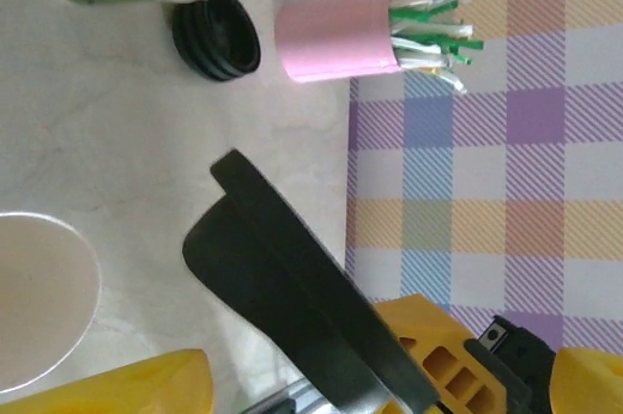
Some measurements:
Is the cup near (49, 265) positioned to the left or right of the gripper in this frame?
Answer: Left
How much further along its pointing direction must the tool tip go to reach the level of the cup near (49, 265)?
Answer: 161 millimetres
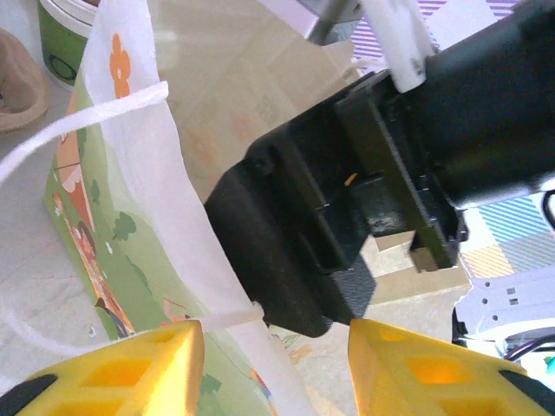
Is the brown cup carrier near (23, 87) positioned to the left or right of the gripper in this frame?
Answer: Left
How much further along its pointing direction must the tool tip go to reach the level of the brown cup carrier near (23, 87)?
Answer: 240 millimetres
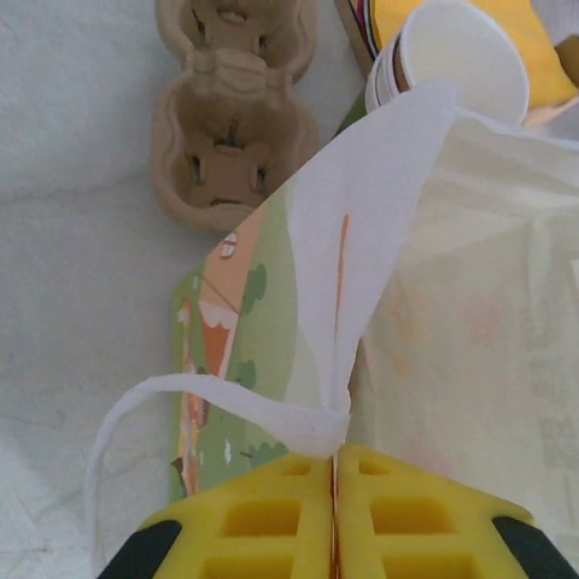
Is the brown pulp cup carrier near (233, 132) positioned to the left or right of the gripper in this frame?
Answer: Left
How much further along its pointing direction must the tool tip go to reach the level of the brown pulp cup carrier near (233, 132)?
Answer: 278 millimetres
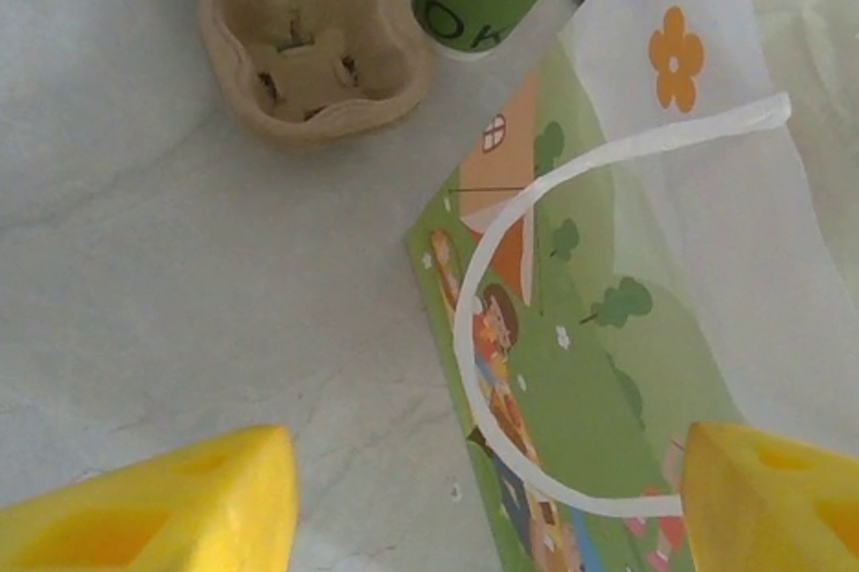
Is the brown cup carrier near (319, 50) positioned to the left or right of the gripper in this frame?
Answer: Left
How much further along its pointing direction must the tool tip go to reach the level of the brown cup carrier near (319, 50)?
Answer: 333 millimetres
